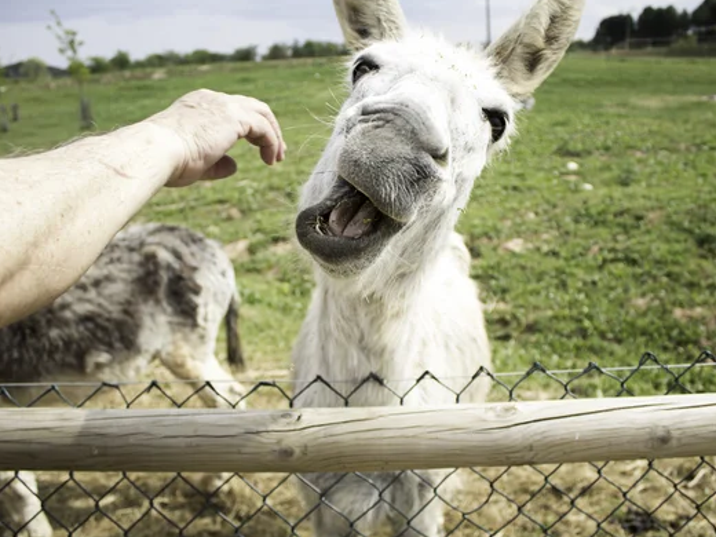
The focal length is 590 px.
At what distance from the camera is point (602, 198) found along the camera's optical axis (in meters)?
9.81

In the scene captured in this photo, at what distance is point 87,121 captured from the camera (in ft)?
84.7

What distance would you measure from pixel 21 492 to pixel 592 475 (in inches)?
152

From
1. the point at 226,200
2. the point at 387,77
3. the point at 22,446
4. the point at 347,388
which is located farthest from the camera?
the point at 226,200

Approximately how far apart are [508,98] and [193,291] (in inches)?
122

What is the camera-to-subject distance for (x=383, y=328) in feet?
8.20

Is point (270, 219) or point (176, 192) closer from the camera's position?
point (270, 219)

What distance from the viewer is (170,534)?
4009mm

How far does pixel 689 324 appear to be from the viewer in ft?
19.5

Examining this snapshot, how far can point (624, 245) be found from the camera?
7.93 meters

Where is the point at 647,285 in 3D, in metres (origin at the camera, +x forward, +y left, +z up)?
(6.80, -3.39, -0.20)

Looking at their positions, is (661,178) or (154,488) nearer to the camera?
(154,488)

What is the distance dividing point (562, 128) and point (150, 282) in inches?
584

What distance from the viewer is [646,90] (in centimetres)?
2583

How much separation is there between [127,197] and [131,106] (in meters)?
29.1

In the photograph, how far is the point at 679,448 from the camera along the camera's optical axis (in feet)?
5.35

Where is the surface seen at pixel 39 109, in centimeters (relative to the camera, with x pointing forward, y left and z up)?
(3082, 1657, 827)

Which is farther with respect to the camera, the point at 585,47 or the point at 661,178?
the point at 585,47

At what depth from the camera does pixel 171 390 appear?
5546mm

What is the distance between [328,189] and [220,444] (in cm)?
90

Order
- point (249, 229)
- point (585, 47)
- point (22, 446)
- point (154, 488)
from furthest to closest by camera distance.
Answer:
point (585, 47) → point (249, 229) → point (154, 488) → point (22, 446)

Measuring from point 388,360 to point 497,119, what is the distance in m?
1.15

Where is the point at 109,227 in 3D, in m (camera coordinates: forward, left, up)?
(1.30, 0.55, 0.09)
